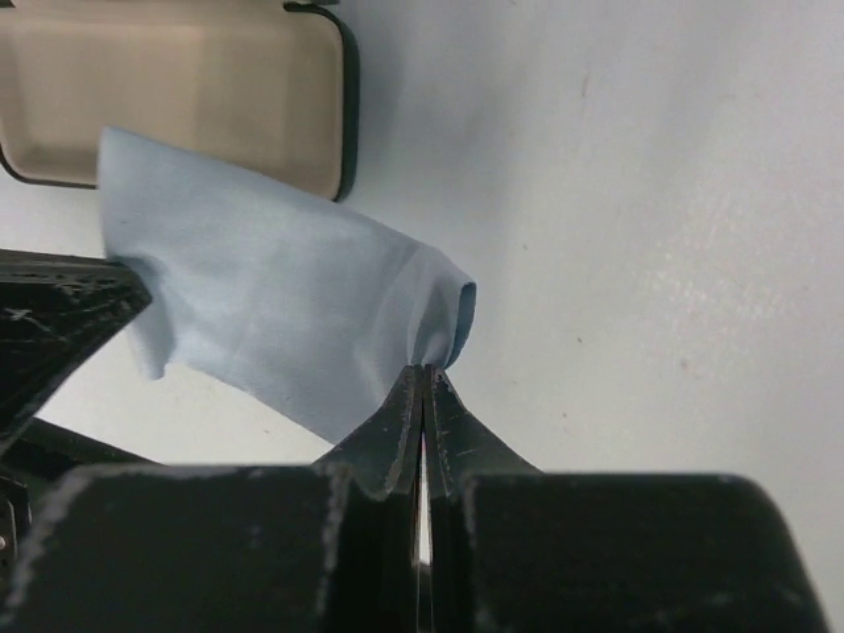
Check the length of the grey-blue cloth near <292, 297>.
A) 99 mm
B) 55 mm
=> A
